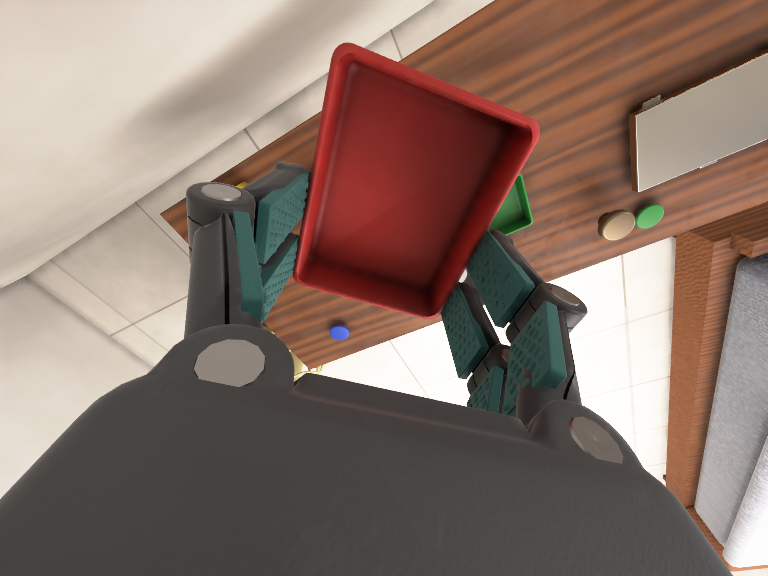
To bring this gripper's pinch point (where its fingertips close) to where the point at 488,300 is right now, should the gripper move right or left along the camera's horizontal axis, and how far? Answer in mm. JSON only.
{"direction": "right", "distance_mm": 40}

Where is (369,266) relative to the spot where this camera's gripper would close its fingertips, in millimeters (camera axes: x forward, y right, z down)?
(36, -8, -1)

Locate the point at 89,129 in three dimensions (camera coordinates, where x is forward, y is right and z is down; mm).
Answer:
(379, -381, -205)

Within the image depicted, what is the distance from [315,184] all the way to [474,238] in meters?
0.072

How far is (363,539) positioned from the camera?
1.02 inches

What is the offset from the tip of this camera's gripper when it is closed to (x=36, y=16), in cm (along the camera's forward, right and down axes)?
(6.0, -22.5, -16.4)

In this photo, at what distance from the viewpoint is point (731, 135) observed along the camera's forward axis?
348 millimetres

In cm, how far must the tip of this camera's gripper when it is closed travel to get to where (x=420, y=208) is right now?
3.8

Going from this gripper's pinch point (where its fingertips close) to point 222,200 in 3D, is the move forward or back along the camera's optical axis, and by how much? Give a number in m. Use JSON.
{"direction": "back", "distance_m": 0.056}

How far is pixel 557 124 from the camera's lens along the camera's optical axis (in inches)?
14.25

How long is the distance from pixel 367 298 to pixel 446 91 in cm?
9.3

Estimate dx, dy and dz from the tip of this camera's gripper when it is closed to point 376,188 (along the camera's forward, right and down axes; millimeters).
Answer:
(12, -4, -37)

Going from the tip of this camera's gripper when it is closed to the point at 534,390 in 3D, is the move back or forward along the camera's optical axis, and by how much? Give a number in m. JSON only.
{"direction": "back", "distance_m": 0.065}

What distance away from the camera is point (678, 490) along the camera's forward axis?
7.529 feet

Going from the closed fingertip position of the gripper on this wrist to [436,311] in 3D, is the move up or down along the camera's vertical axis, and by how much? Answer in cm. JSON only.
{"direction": "down", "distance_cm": 2.3}

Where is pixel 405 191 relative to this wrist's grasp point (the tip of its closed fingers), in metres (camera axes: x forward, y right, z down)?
(0.012, 0.010, -0.035)

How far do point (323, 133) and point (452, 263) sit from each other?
0.273 ft

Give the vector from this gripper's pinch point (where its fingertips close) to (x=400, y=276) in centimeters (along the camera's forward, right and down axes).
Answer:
(3.9, 0.9, 0.5)

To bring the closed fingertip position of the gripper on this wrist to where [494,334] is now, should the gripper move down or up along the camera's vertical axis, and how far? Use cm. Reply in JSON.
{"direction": "down", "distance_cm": 3.0}

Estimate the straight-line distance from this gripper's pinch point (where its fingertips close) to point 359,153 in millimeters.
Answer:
51
